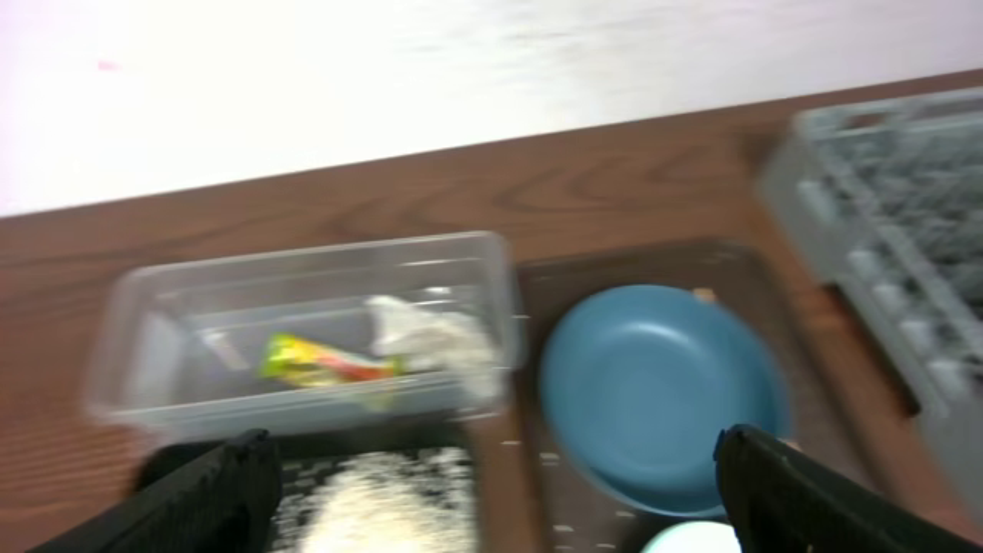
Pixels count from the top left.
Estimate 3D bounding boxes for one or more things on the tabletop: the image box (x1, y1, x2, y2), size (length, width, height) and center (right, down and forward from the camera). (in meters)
clear plastic container: [86, 232, 522, 441], [0.324, 0.148, 0.103], [-0.144, 0.058, 0.439] m

